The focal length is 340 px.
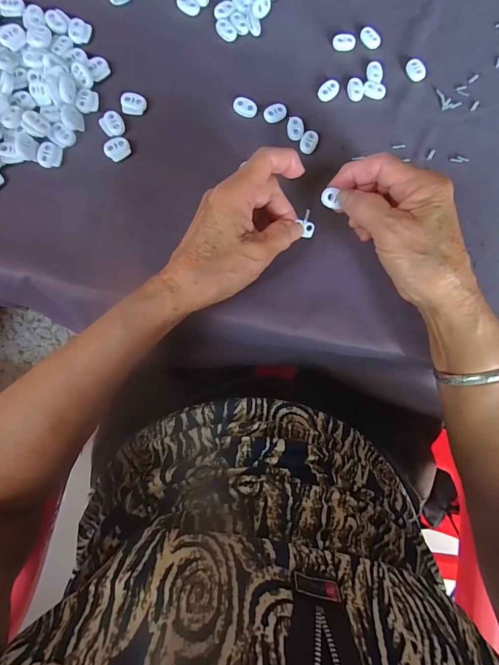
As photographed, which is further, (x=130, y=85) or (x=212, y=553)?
(x=130, y=85)

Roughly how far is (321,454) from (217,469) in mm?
83

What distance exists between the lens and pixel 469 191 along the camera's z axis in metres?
0.344

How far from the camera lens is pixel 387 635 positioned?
0.174m

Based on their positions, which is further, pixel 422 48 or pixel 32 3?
pixel 422 48

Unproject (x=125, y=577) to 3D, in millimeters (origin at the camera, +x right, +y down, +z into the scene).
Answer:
(-66, 132, 185)

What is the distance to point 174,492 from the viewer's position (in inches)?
10.17

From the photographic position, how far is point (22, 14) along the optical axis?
31.4 centimetres

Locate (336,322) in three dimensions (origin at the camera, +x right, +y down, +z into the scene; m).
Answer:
(0.078, -0.009, 0.307)

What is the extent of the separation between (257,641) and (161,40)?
46.1 cm

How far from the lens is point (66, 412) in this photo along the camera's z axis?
9.29 inches

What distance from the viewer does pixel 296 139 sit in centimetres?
32.8

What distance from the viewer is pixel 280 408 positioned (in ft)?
1.012

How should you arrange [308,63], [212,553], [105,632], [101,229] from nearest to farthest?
[105,632] < [212,553] < [101,229] < [308,63]

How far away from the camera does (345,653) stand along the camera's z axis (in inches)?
6.33

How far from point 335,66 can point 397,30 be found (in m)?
0.085

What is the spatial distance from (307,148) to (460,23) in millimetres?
240

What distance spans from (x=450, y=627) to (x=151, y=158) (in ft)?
1.313

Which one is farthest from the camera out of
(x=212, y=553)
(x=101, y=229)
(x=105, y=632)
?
(x=101, y=229)

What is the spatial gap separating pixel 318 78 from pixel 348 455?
0.355 m

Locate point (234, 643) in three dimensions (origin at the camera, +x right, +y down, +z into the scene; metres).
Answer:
(-0.007, 0.140, 0.156)

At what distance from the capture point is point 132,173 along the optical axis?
31.4 centimetres
